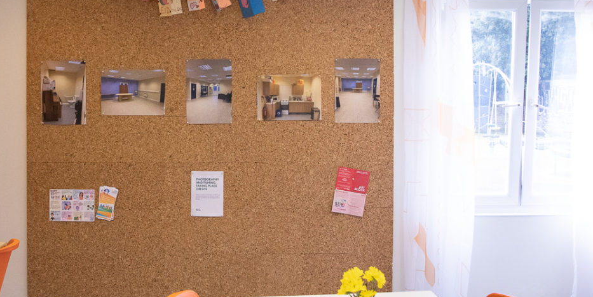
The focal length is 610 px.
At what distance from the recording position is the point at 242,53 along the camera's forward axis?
4.09m

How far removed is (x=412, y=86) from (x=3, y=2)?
9.39 feet

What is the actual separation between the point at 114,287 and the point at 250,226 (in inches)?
40.1

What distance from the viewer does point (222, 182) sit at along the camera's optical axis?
4.14 m

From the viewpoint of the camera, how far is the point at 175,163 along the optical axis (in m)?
4.08

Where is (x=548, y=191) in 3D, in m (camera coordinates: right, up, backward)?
(1.78, -0.29, -4.73)

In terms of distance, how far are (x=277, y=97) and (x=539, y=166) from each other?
6.51 ft

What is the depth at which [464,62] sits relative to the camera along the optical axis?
4302 mm

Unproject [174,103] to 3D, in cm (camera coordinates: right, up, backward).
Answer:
(-83, 31, -404)

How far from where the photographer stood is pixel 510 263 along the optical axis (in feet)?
15.2

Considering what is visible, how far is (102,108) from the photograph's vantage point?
398 cm

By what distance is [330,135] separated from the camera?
4.25 metres

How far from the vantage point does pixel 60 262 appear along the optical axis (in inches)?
159

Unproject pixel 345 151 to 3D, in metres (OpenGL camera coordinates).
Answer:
(0.32, -0.01, -4.28)

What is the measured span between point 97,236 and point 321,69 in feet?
6.26

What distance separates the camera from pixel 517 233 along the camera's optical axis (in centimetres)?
462

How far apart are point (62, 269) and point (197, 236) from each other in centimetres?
95

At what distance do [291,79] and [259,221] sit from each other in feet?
3.26
